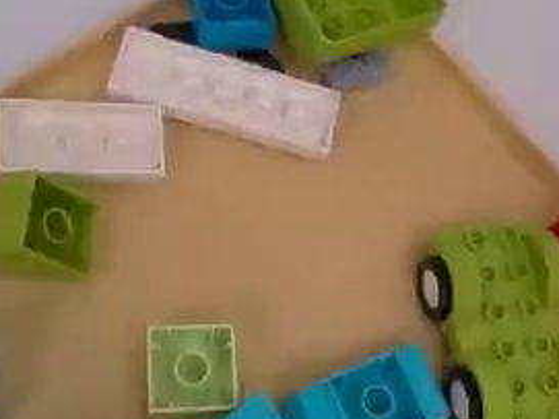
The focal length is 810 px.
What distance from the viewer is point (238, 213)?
347 mm

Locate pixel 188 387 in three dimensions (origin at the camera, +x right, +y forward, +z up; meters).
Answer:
(-0.032, 0.289, -0.064)

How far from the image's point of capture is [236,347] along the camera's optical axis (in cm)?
32.3

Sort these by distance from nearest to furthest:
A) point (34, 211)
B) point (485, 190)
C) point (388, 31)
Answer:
point (34, 211) < point (388, 31) < point (485, 190)

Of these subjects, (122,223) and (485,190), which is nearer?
(122,223)

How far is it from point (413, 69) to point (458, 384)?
0.522 feet

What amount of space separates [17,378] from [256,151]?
13.7 cm

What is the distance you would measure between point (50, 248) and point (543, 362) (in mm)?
201

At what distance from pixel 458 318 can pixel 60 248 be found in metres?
0.160

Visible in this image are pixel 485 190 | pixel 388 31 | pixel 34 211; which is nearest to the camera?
pixel 34 211

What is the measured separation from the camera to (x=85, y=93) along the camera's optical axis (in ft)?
1.160

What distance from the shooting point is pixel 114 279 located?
0.325 m

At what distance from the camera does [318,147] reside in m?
0.356

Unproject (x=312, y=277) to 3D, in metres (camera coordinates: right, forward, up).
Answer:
(0.014, 0.341, -0.029)

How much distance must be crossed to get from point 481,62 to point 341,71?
0.083 m

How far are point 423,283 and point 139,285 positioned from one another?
0.389 ft

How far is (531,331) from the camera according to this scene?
32.8 centimetres

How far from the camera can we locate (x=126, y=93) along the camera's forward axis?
1.136ft

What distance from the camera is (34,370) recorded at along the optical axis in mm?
305

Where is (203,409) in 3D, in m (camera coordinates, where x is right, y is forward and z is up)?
(-0.027, 0.286, -0.072)

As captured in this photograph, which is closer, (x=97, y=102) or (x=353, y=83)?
(x=97, y=102)

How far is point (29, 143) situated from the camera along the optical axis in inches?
12.92

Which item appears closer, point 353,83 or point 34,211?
point 34,211
